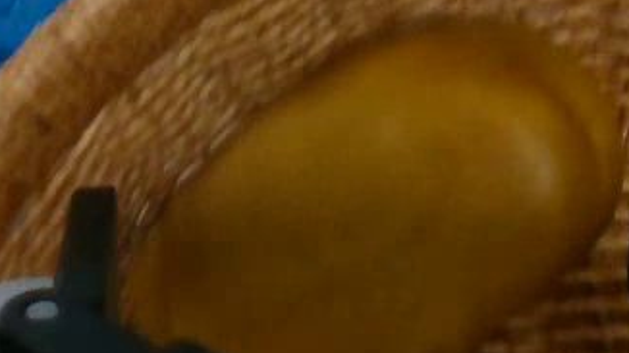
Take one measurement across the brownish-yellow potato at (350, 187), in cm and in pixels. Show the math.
True size ≈ 5.4 cm
Edge pixels: (272, 103), (485, 333)
Size in the image = √((485 − 272)² + (333 − 103)²) = 313 px
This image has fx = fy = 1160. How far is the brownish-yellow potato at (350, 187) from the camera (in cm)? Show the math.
Distance from the camera = focal length × true size / size in the image = 1160 × 5.4 / 313 = 20.0 cm
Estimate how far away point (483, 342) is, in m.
0.205
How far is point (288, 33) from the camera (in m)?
0.212
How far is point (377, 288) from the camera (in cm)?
19.7
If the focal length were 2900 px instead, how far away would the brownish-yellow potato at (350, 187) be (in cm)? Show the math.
Distance from the camera = focal length × true size / size in the image = 2900 × 5.4 / 313 = 50.0 cm
